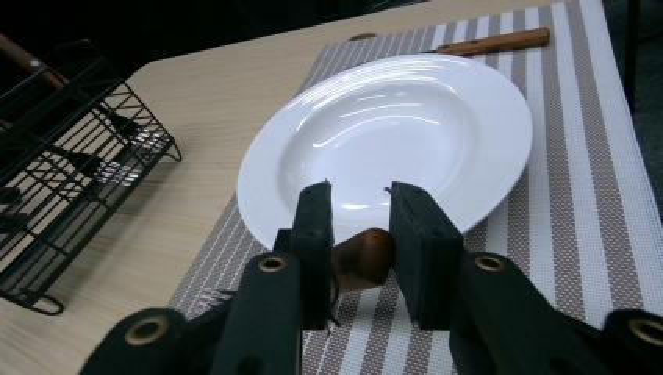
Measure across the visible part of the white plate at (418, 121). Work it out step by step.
True size ≈ 21.1 cm
Opposite edges: (244, 160), (532, 135)
Apparent size = √((532 − 244)² + (160 − 135)²) = 289 px
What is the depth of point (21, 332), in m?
0.302
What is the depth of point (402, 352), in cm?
18.0
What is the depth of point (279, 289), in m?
0.062
